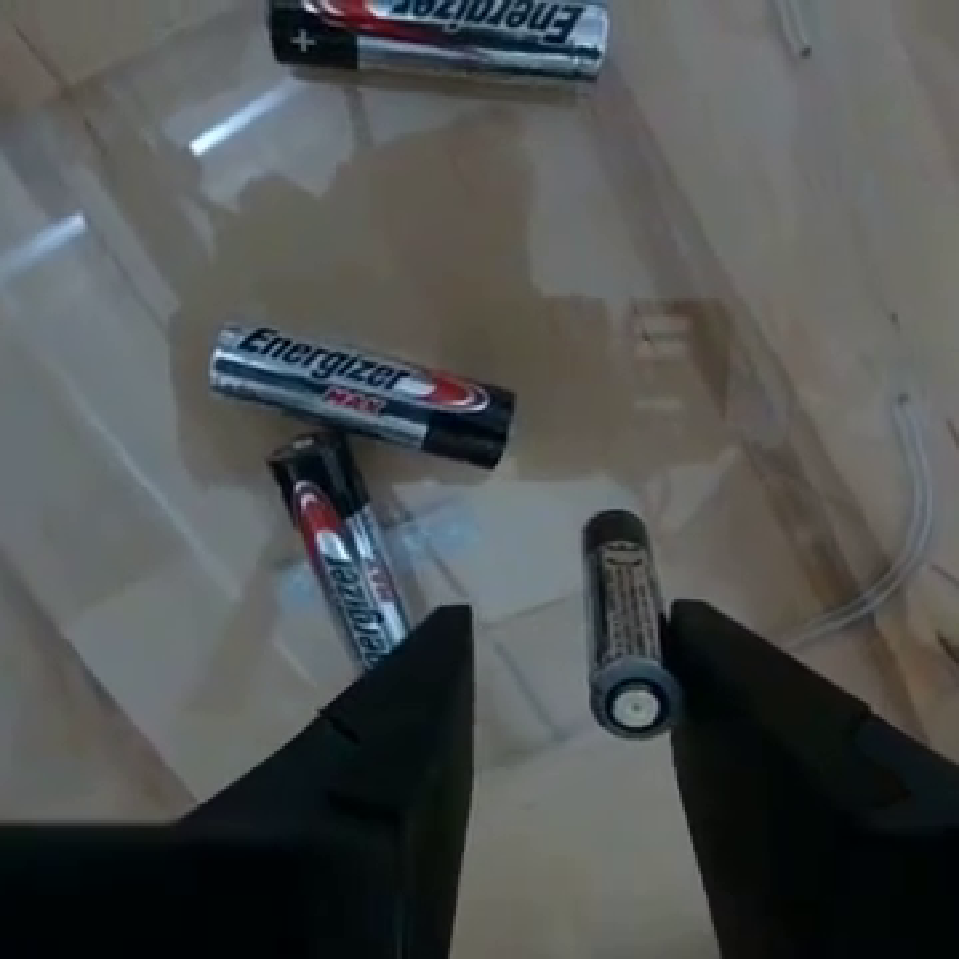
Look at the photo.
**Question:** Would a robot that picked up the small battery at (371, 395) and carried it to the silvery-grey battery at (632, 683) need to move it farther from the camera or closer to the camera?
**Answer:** closer

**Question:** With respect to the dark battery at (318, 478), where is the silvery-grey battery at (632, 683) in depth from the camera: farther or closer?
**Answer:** closer

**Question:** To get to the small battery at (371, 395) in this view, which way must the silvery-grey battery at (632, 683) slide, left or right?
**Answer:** left

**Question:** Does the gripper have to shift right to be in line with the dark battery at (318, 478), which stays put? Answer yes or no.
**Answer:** no

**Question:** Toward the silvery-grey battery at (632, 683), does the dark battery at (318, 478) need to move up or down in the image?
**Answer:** down

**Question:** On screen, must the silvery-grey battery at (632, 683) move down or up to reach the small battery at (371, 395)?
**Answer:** up

